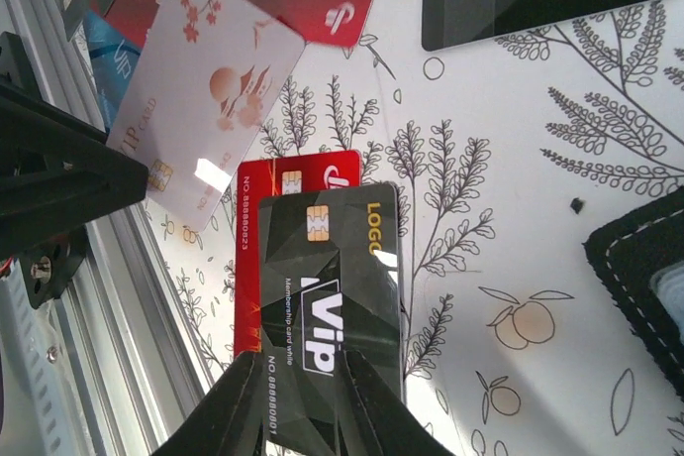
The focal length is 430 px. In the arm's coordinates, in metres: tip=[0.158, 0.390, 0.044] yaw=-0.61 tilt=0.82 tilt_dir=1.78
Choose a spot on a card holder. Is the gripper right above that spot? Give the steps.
Card holder: at (639, 248)
Spot straight below the gripper: (381, 346)
Error right in the image ≈ 0.060 m
Error up in the image ≈ 0.027 m
Image right, in the arm's axes = (cos(yaw), sin(yaw)) = (cos(-0.61), sin(-0.61)) = (0.820, -0.573)
Image up, in the arm's axes = (-sin(yaw), cos(yaw)) = (0.573, 0.820)
Move = error right × image right + error up × image up = 0.060 × (0.820, -0.573) + 0.027 × (0.573, 0.820) = (0.065, -0.012) m
Target = tip + move = (0.158, 0.390) + (0.065, -0.012) = (0.223, 0.378) m
Distance to move = √(0.065² + (-0.012)²) = 0.066 m
Lined up (within 0.02 m)? 0.066 ≥ 0.02, so no
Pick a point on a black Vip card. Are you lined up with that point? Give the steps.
Black Vip card: at (328, 230)
Spot straight below the gripper: (381, 346)
Error right in the image ≈ -0.017 m
Error up in the image ≈ 0.035 m
Image right, in the arm's axes = (cos(yaw), sin(yaw)) = (cos(-0.61), sin(-0.61)) = (0.820, -0.573)
Image up, in the arm's axes = (-sin(yaw), cos(yaw)) = (0.573, 0.820)
Move = error right × image right + error up × image up = -0.017 × (0.820, -0.573) + 0.035 × (0.573, 0.820) = (0.006, 0.038) m
Target = tip + move = (0.158, 0.390) + (0.006, 0.038) = (0.164, 0.428) m
Distance to move = √(0.006² + 0.038²) = 0.038 m
Lined up (within 0.02 m)? 0.038 ≥ 0.02, so no
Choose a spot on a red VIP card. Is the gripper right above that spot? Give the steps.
Red VIP card: at (317, 172)
Spot straight below the gripper: (381, 346)
Error right in the image ≈ -0.021 m
Error up in the image ≈ 0.053 m
Image right, in the arm's axes = (cos(yaw), sin(yaw)) = (cos(-0.61), sin(-0.61)) = (0.820, -0.573)
Image up, in the arm's axes = (-sin(yaw), cos(yaw)) = (0.573, 0.820)
Move = error right × image right + error up × image up = -0.021 × (0.820, -0.573) + 0.053 × (0.573, 0.820) = (0.013, 0.055) m
Target = tip + move = (0.158, 0.390) + (0.013, 0.055) = (0.171, 0.445) m
Distance to move = √(0.013² + 0.055²) = 0.057 m
Lined up (within 0.02 m)? 0.057 ≥ 0.02, so no
